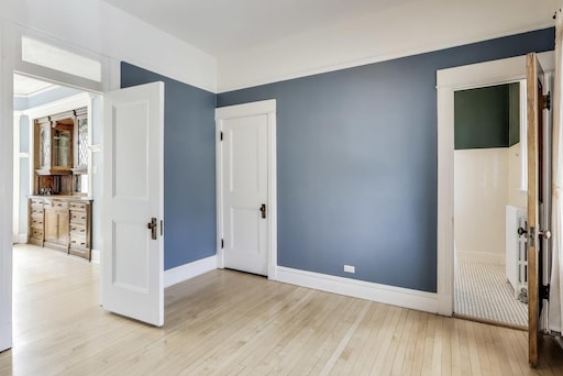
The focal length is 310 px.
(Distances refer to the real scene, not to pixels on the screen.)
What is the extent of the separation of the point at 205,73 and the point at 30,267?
373cm

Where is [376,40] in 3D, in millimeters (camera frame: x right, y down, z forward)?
(1003, -1578, 3345)

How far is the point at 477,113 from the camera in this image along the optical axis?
495cm

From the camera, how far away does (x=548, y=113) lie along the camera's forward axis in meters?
2.61

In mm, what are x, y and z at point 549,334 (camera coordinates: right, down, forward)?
(2135, 1171, 2686)

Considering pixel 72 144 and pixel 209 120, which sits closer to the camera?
pixel 209 120

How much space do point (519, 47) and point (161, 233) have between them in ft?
11.4

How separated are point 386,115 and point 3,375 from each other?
3.77 metres

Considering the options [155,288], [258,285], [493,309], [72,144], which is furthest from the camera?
[72,144]

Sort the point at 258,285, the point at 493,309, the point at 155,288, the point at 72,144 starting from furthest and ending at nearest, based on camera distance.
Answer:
the point at 72,144, the point at 258,285, the point at 493,309, the point at 155,288

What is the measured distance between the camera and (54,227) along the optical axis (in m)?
5.29

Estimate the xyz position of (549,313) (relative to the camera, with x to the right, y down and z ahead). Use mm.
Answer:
(1956, 919, 2455)

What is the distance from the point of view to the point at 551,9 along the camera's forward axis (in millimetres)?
2644

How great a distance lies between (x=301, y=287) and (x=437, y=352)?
1.64 meters

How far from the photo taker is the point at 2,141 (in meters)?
2.29

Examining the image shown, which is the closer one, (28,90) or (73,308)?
(73,308)

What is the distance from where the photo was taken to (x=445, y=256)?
3.07m

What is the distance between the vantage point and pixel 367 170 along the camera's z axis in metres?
3.44

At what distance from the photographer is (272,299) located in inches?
135

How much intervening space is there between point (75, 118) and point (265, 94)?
3613 mm

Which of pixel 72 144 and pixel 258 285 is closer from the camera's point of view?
pixel 258 285

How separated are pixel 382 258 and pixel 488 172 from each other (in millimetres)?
2722

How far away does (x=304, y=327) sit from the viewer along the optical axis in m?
2.84
